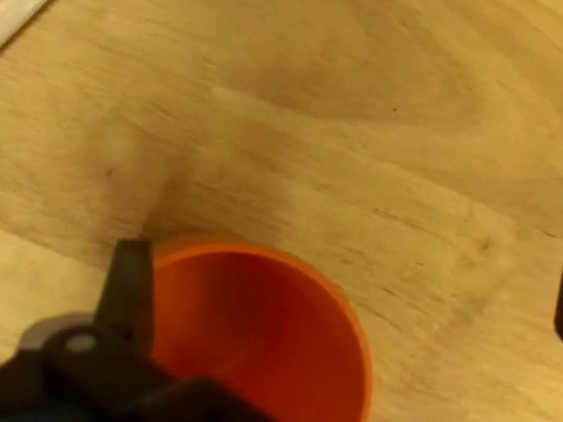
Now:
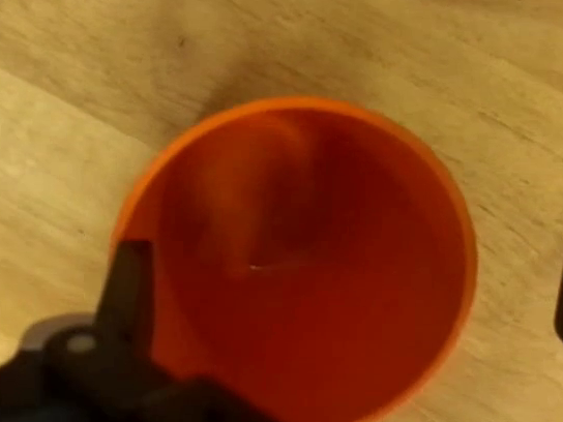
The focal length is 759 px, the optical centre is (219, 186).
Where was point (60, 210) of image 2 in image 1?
[11, 330]
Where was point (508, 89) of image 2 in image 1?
[396, 186]
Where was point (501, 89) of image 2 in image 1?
[390, 187]
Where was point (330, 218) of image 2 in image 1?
[254, 314]
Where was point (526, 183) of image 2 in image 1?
[421, 265]
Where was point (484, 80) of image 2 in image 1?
[374, 180]
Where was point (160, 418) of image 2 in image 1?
on the gripper
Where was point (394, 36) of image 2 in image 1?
[293, 150]
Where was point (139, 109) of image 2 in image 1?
[76, 233]
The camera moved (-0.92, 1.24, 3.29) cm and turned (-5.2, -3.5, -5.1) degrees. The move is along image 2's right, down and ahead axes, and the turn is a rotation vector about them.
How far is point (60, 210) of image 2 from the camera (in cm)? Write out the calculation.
Same point in image 1: (11, 330)
Lens distortion: small
Corrected for the turn = (11, 330) rotated by (5.2, 3.5, 5.1) degrees = (54, 242)
Parallax in y = 242 - 210 = 32 px
Pixels from centre = 242 - 186 = 56 px
Depth = (focal length * move down - pixels from centre * move ahead) / parallax = (759 * 1.24 - 56 * 3.29) / 32 = (941.16 - 184.24) / 32 = 756.92 / 32 = 23.7 cm
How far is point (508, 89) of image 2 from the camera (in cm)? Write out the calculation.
Same point in image 1: (396, 186)
Lens distortion: small
Corrected for the turn = (396, 186) rotated by (5.2, 3.5, 5.1) degrees = (449, 135)
Parallax in x = 449 - 508 = -59 px
Pixels from centre = 449 - 219 = 230 px
Depth = (focal length * move right - pixels from centre * move ahead) / parallax = (759 * (-0.92) - 230 * 3.29) / (-59) = (-698.28 - 756.7) / (-59) = -1454.98 / (-59) = 24.7 cm
